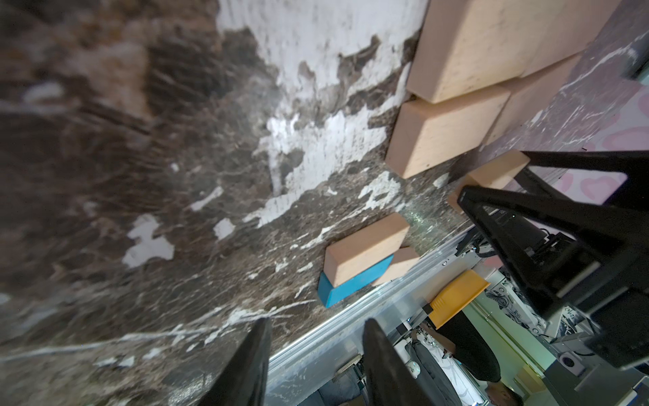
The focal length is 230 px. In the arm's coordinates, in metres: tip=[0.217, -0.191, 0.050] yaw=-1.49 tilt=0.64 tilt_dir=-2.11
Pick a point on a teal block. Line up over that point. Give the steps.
Teal block: pixel (330, 293)
Where the gripper would land: (277, 255)
Offset right in the picture ≈ 0.026 m
Offset up in the picture ≈ -0.051 m
Picture right, in the arm's axes = (cos(yaw), sin(yaw)) = (cos(-1.49), sin(-1.49)) = (0.081, -0.997)
Picture up, in the arm's axes = (-sin(yaw), cos(yaw)) = (0.997, 0.081)
Move = offset right × picture right + offset up × picture up = 0.026 × (0.081, -0.997) + (-0.051) × (0.997, 0.081) = (-0.049, -0.030) m
Target = tip + move = (0.217, -0.191) + (-0.049, -0.030) = (0.168, -0.221) m
Length of the move = √((-0.049)² + (-0.030)²) = 0.057 m
Lined up before the move (within 0.02 m)? 0.057 ≥ 0.02, so no
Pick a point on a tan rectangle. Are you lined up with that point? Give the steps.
Tan rectangle: pixel (352, 254)
Where the gripper would land: (277, 255)
Offset right in the picture ≈ 0.041 m
Offset up in the picture ≈ -0.016 m
Picture right, in the arm's axes = (cos(yaw), sin(yaw)) = (cos(-1.49), sin(-1.49)) = (0.081, -0.997)
Picture up, in the arm's axes = (-sin(yaw), cos(yaw)) = (0.997, 0.081)
Move = offset right × picture right + offset up × picture up = 0.041 × (0.081, -0.997) + (-0.016) × (0.997, 0.081) = (-0.013, -0.042) m
Target = tip + move = (0.217, -0.191) + (-0.013, -0.042) = (0.204, -0.233) m
Length of the move = √((-0.013)² + (-0.042)²) = 0.044 m
Lined up (within 0.02 m)? 0.044 ≥ 0.02, so no
